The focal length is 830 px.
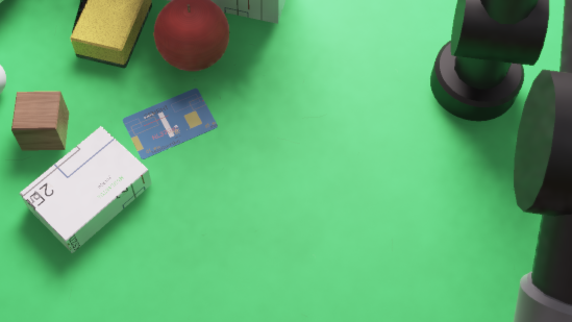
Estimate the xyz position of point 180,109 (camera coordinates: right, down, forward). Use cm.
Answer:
(-11.0, -5.3, 85.5)

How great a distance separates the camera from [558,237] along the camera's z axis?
39.5 centimetres

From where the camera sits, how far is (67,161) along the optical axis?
0.79 m

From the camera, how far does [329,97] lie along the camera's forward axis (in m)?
0.87

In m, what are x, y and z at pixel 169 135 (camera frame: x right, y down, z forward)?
(-0.120, -0.026, 0.840)

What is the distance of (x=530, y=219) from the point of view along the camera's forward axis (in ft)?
2.65

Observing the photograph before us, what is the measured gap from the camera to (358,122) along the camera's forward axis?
85.4 centimetres

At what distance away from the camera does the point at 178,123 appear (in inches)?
33.35

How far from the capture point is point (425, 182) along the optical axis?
824 mm

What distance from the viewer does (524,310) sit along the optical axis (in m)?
0.41
